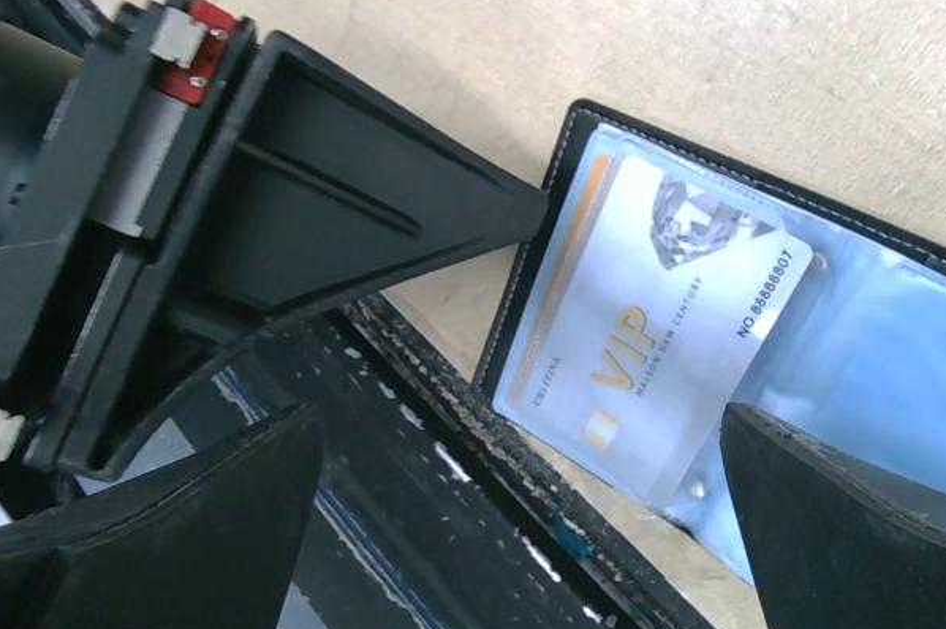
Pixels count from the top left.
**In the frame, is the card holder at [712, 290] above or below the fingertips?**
above

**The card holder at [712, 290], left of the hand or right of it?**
right

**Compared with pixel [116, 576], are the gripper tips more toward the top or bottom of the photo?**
top

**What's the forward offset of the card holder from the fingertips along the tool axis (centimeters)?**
4.1

